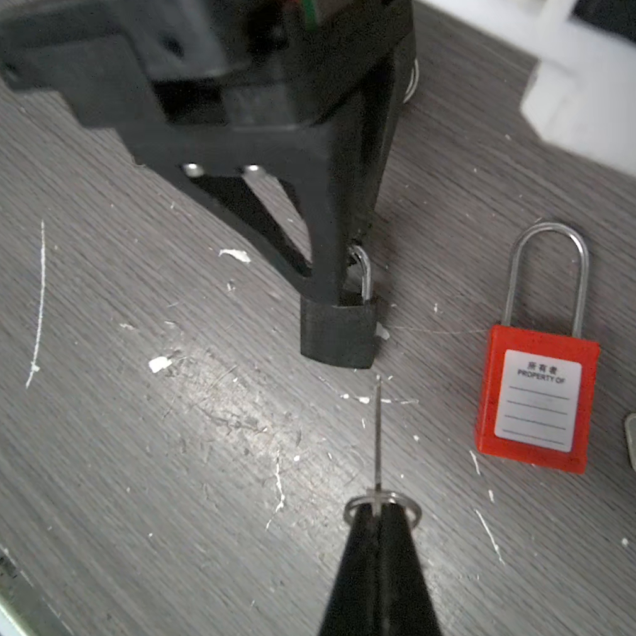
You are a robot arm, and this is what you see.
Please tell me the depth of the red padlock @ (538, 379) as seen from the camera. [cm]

15.6

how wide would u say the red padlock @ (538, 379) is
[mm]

40

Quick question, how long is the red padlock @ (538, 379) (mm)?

90

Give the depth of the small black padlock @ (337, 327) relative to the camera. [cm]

17.6

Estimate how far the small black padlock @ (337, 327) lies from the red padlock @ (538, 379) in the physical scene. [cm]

8.1

